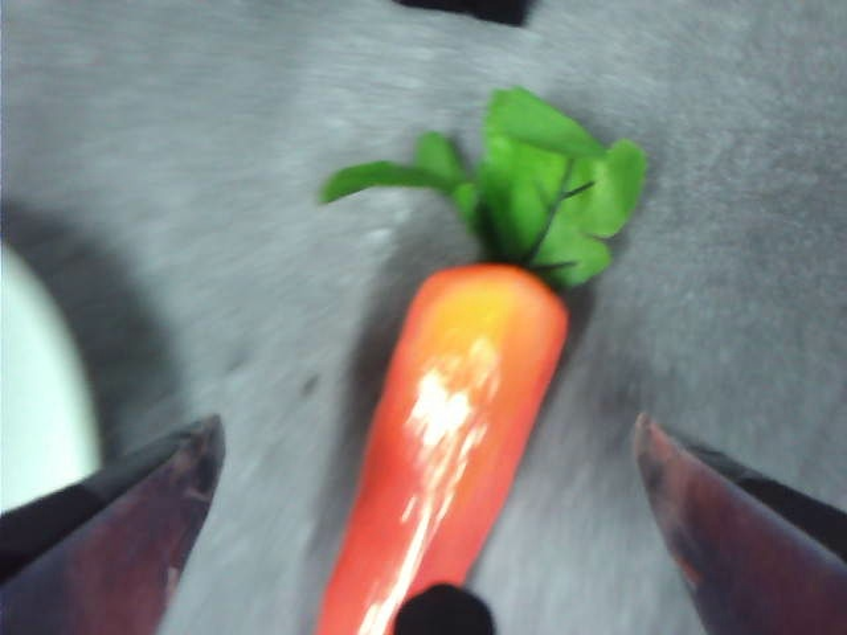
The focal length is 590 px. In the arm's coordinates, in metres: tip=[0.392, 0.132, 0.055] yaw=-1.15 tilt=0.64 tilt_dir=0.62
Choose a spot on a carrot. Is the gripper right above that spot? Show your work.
Carrot: pixel (478, 351)
Where the gripper would land: (433, 430)
Gap right in the picture ~ 0.010 m
Gap up in the picture ~ 0.017 m
Picture right, in the arm's axes = (cos(yaw), sin(yaw)) = (cos(-1.15), sin(-1.15)) = (0.408, -0.913)
Picture up, in the arm's axes = (-sin(yaw), cos(yaw)) = (0.913, 0.408)
Move = gap right * picture right + gap up * picture up = 0.010 * (0.408, -0.913) + 0.017 * (0.913, 0.408) = (0.020, -0.002) m
New position = tip + move = (0.392, 0.132) + (0.020, -0.002) = (0.412, 0.130) m
Distance to move = sqrt(0.020**2 + (-0.002)**2) = 0.02010 m
Lined up (within 0.02 m)? 0.02010 >= 0.02, so no
